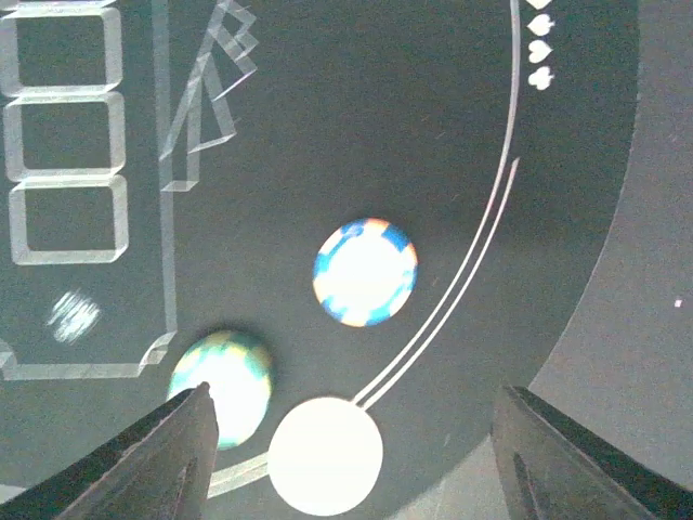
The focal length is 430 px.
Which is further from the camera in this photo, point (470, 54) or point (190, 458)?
point (470, 54)

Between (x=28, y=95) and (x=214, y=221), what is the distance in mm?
96

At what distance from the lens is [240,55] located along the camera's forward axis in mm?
177

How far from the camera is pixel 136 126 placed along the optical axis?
179mm

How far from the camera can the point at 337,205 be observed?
7.06 inches

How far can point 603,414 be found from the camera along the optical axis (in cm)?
18.4

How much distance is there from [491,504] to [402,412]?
5.9 centimetres

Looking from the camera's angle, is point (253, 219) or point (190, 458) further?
point (253, 219)

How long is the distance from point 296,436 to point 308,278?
67 mm

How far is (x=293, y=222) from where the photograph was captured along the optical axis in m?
0.18

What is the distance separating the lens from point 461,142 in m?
0.18

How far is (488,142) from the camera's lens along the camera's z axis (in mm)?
178

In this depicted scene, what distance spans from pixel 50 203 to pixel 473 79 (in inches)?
7.41

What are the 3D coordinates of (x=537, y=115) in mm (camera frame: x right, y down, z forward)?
(82, -61, 177)

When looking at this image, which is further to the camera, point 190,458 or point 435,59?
point 435,59

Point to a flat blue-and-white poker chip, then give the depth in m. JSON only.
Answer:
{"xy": [365, 272], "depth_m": 0.171}

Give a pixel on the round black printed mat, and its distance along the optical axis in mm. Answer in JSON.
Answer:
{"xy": [325, 130], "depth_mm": 178}

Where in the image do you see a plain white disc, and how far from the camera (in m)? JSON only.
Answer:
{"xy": [325, 455], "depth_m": 0.181}

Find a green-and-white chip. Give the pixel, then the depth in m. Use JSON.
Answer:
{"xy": [222, 385], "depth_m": 0.167}

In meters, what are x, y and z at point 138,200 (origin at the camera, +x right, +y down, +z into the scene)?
(-0.087, -0.026, 0.180)

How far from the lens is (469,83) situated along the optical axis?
6.96 inches
